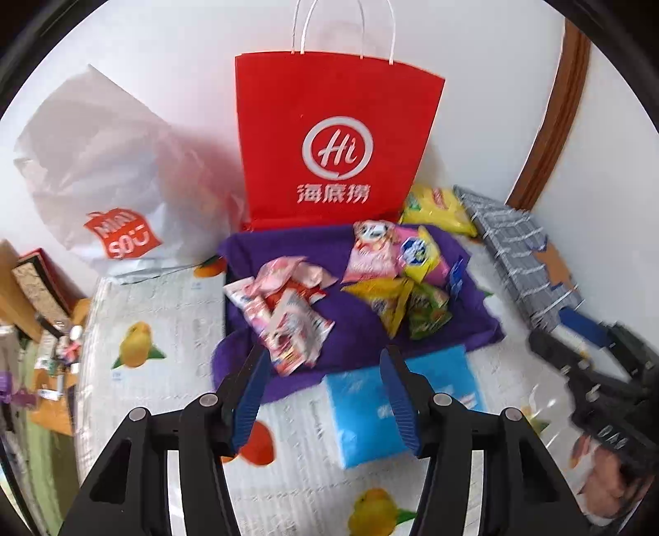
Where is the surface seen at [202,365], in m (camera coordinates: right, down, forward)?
(-0.141, 0.090, 0.257)

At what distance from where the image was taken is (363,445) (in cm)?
17.7

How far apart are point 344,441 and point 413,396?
0.133 m

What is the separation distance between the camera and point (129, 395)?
8.54 inches

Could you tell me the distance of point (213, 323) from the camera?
0.948ft

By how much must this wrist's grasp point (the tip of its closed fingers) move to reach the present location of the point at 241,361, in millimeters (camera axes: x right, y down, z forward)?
(-85, 42, 110)

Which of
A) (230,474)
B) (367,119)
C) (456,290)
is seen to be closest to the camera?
(230,474)

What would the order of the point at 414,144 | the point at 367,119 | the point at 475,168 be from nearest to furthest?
the point at 367,119 → the point at 414,144 → the point at 475,168

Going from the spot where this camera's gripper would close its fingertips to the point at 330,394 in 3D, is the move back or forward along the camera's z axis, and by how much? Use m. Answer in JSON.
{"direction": "forward", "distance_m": 0.072}

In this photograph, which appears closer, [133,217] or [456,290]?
[133,217]

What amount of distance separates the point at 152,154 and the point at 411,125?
28.9 centimetres

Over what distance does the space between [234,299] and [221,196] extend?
0.151 metres

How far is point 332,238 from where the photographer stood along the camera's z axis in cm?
36.4

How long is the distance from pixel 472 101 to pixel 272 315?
0.522m

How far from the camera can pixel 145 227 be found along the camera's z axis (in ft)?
0.782

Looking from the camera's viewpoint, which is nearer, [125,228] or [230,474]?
[230,474]

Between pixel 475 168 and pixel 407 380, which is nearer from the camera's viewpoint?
pixel 407 380

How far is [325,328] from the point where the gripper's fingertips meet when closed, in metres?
0.161

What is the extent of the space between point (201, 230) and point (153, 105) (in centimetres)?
22.5

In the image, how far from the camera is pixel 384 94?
0.211 metres

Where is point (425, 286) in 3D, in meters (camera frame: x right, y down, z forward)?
(0.120, 0.000, 0.287)

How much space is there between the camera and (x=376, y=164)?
11.39 inches

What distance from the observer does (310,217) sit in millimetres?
345

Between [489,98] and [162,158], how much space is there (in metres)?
0.568

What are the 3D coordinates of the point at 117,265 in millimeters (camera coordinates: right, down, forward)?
(-292, -29, 265)

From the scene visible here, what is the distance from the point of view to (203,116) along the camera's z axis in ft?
0.923

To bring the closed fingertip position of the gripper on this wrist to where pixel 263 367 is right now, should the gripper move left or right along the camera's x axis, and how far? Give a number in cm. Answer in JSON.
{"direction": "left", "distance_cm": 2.6}
